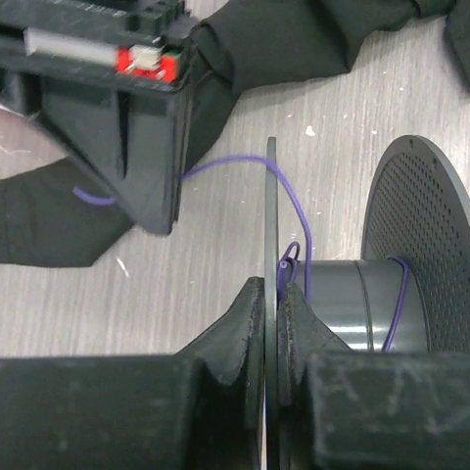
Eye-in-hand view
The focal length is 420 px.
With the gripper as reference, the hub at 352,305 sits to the right.
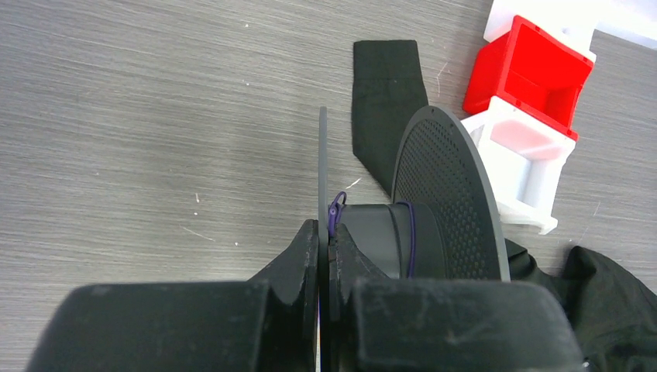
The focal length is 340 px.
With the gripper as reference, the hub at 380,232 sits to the right.
